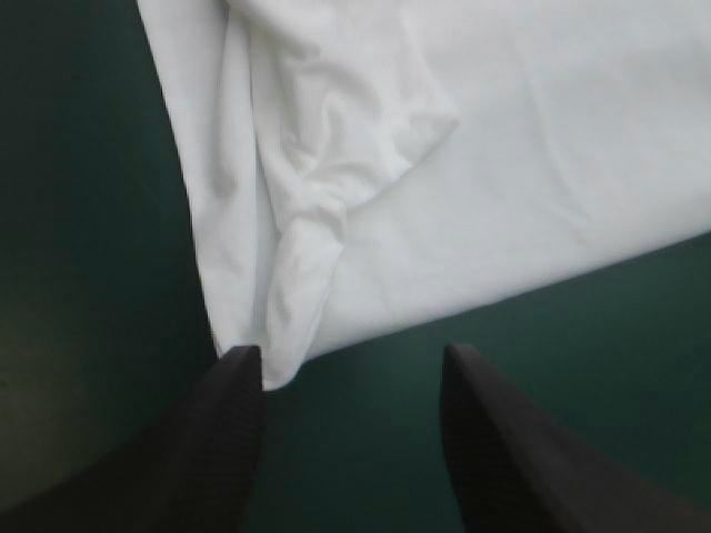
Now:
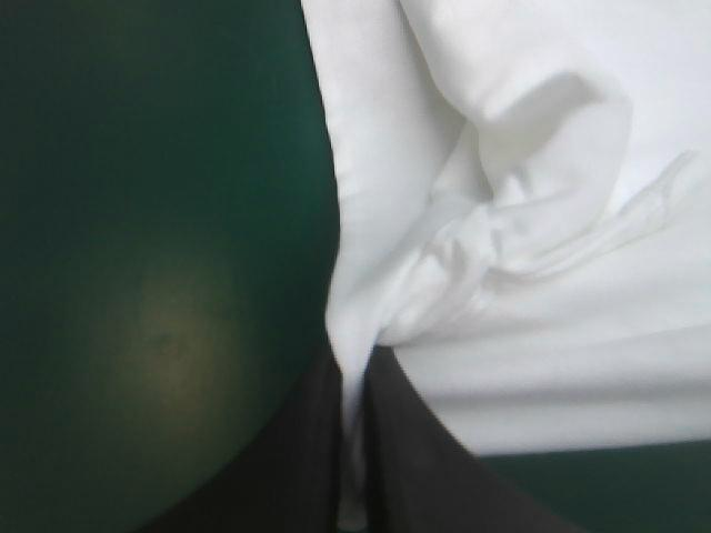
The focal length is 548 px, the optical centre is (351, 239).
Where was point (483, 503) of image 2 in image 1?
on the gripper
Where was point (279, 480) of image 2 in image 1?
on the gripper
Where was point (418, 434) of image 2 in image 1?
on the gripper
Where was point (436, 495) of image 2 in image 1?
on the gripper
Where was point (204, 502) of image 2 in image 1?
on the gripper
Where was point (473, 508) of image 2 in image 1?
on the gripper
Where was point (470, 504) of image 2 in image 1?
on the gripper
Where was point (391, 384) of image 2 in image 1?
on the gripper
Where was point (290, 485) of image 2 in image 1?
on the gripper
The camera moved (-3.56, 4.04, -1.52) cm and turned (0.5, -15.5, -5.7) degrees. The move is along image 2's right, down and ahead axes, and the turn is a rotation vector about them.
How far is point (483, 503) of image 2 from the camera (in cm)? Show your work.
Match in image 1: it moves with the camera, so can't triangulate
Depth ≈ 6.4 cm
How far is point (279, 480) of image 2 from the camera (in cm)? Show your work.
Match in image 1: it moves with the camera, so can't triangulate
Depth ≈ 6.9 cm
